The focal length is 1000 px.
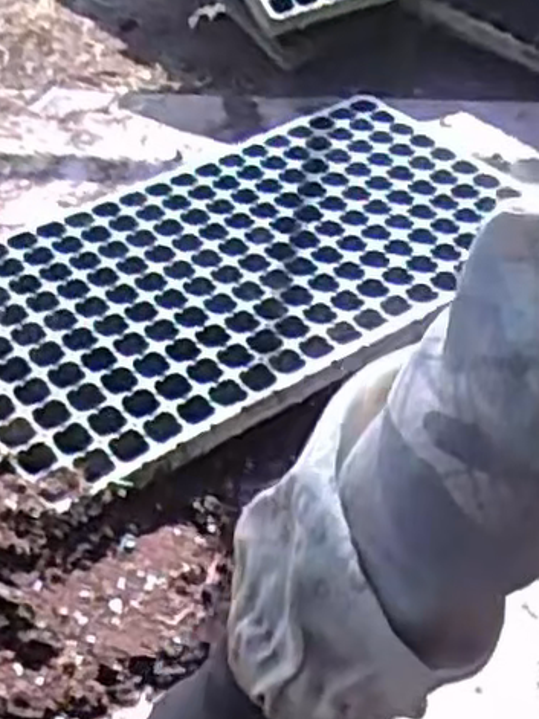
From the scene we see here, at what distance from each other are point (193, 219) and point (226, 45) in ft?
1.340

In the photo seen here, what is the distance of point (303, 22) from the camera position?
1.016m

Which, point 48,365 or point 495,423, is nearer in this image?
point 495,423

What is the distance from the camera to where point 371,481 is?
13.41 inches

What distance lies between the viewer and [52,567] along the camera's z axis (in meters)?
0.571

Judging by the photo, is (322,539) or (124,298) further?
(124,298)

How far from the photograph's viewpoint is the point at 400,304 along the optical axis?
0.733 m

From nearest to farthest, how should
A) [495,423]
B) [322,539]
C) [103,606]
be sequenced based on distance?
[495,423] < [322,539] < [103,606]

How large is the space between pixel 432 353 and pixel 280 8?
756 millimetres

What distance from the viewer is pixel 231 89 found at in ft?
3.477

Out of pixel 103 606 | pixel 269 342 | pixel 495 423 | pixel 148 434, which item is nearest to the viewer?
pixel 495 423

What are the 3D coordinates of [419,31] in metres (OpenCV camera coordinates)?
(0.156, -0.342, 1.067)

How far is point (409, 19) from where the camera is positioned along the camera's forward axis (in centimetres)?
105.7

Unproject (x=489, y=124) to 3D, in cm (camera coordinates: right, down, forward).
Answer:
(21.4, -22.9, 99.9)

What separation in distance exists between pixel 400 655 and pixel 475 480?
2.69 inches

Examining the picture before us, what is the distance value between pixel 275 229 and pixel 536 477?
0.513 m

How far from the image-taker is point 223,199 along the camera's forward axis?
0.828 m

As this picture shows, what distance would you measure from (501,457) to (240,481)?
34.8 cm

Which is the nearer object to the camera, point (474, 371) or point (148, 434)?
point (474, 371)

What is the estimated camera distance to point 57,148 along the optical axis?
963 millimetres

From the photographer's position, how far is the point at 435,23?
1066mm

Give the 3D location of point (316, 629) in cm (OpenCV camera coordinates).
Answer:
(1.7, 9.6, 35.4)
